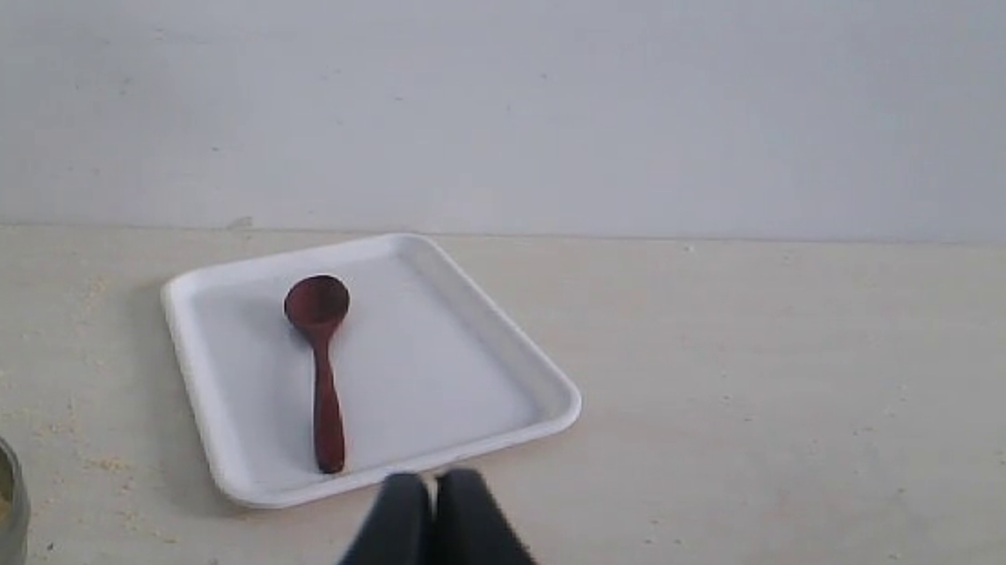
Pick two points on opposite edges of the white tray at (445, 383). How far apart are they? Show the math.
Real size ≈ 19.5 cm
Edge pixels: (192, 402), (507, 317)
Apparent size = sqrt((507 - 192)^2 + (402 - 317)^2) = 326 px
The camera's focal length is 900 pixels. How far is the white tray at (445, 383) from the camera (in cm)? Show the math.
Depth = focal length * real size / apparent size = 900 * 19.5 / 326 = 53.8 cm
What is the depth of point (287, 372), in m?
0.525
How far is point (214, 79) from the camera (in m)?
0.653
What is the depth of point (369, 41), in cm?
62.9
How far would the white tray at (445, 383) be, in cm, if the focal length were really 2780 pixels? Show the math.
Depth = focal length * real size / apparent size = 2780 * 19.5 / 326 = 166.3 cm
